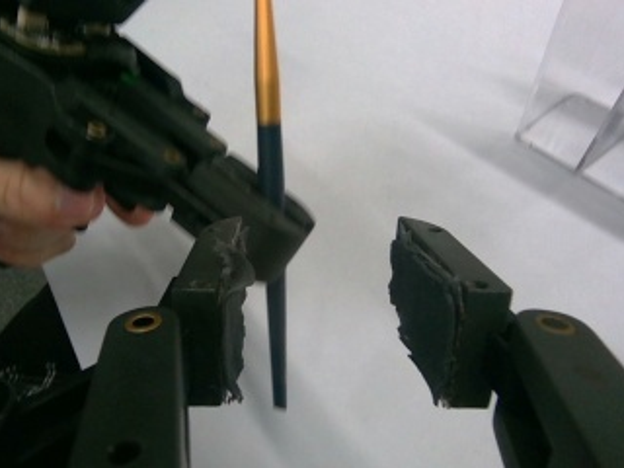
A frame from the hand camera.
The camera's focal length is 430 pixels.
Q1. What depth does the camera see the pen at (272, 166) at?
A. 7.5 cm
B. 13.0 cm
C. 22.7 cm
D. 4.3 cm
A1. B

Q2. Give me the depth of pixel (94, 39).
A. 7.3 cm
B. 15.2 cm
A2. B

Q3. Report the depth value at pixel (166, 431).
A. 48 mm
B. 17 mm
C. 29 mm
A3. A

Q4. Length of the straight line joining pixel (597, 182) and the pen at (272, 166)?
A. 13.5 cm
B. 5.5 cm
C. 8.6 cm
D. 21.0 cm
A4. D

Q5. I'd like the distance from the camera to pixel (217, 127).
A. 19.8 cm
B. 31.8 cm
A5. B

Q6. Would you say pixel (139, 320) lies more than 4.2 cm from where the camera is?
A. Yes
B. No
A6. A

